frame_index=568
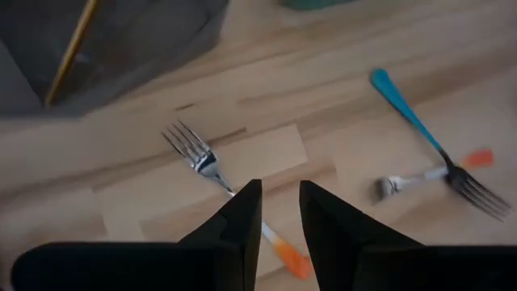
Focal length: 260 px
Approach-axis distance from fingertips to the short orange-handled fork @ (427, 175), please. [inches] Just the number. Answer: 6.9
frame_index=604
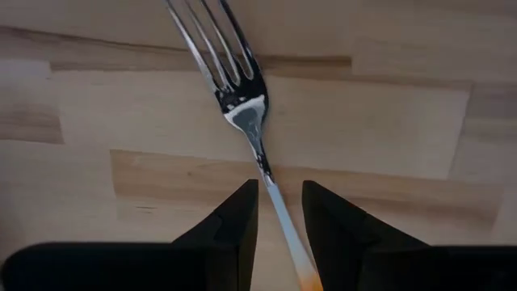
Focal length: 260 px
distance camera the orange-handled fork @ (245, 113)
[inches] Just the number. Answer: 5.1
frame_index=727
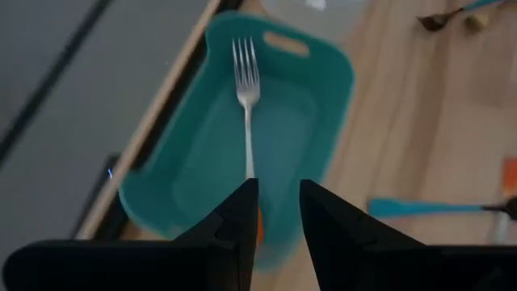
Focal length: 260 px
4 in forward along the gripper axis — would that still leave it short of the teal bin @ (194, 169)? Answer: yes
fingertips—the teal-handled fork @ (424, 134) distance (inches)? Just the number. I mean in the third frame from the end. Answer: 10.1
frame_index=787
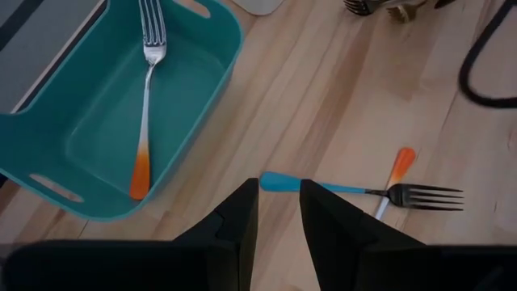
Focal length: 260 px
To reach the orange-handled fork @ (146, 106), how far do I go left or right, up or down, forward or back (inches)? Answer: left: 5.1, up: 0.1, forward: 7.0
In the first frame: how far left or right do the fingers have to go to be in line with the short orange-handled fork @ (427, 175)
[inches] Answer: right: 7.2
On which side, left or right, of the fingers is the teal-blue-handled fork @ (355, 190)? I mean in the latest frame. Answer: right
